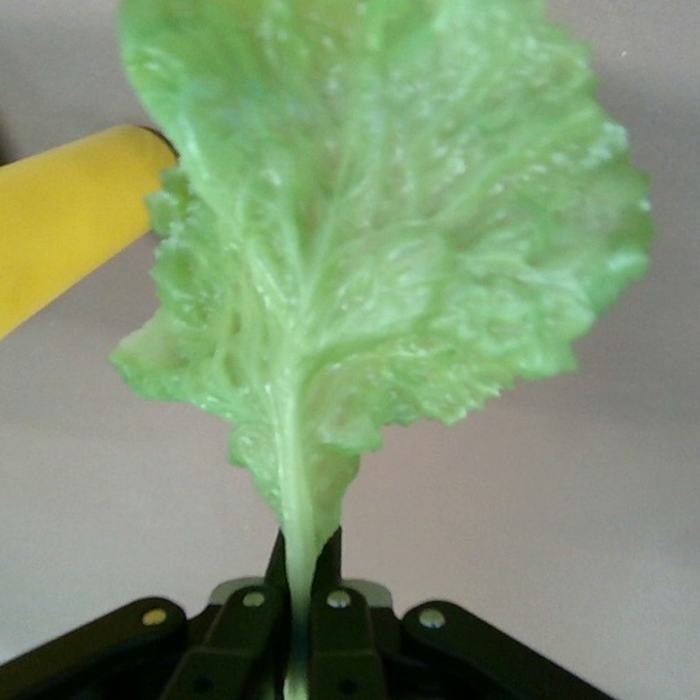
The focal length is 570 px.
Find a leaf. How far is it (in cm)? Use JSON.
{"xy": [378, 247], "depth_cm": 11.3}
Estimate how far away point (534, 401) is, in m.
0.296
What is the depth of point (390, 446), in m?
0.332
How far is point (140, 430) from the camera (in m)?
0.370
